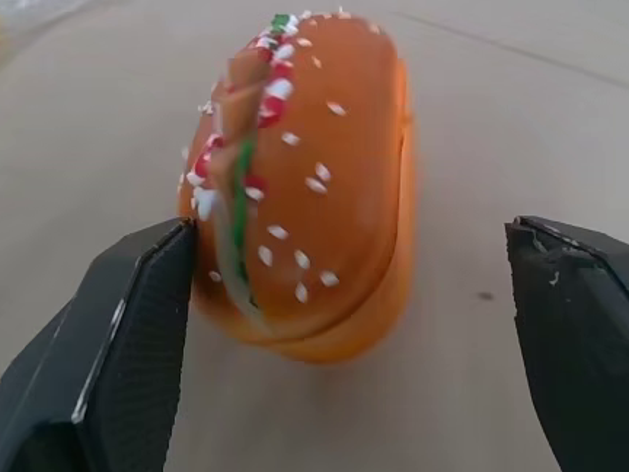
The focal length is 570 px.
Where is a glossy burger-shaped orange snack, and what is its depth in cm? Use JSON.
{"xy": [312, 204], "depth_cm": 8.9}
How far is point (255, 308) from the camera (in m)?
0.09
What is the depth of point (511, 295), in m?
0.10
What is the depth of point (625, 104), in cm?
17.2
